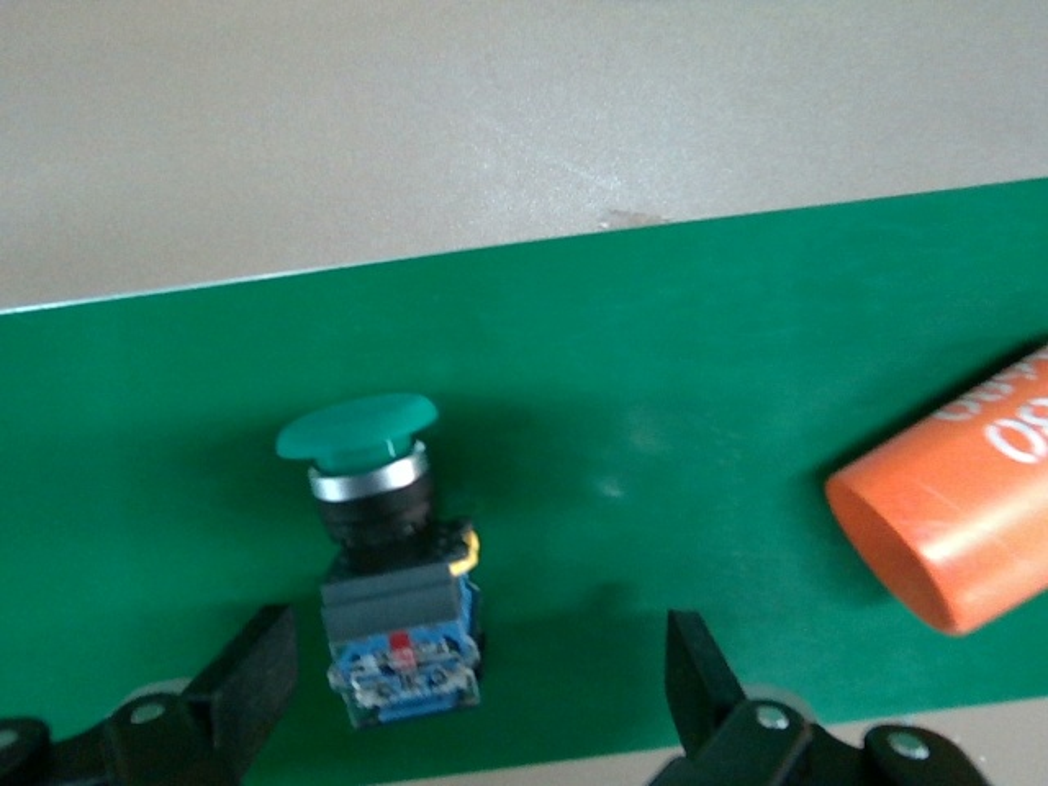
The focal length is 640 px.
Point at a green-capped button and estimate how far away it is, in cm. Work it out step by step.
Position in the image: (351, 438)
Endpoints: (280, 456), (435, 417)
Span in pixels = sqrt((435 - 280)^2 + (456 - 417)^2) = 160 px
Physical span: about 4.1 cm
Distance from the camera = focal length * physical span / span in pixels = 640 * 4.1 / 160 = 16.4 cm
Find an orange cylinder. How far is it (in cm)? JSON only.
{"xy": [940, 508], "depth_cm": 15.0}
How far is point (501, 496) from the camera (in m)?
0.17
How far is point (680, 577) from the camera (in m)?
0.18
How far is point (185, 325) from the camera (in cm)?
16.4
